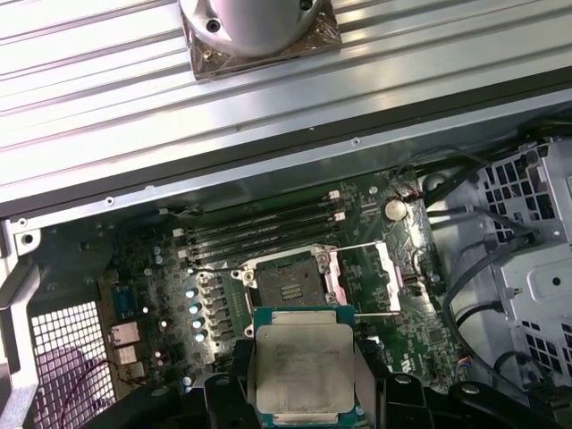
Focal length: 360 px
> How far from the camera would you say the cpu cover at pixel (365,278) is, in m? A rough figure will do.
about 0.33m
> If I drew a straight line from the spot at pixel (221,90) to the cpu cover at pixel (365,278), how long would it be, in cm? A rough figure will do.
about 24cm
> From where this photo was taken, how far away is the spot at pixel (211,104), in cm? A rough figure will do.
about 37cm
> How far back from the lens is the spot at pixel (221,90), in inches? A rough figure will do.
about 15in
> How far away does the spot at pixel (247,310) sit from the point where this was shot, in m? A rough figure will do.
about 0.33m
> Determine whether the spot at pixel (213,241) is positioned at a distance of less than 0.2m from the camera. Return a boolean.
false
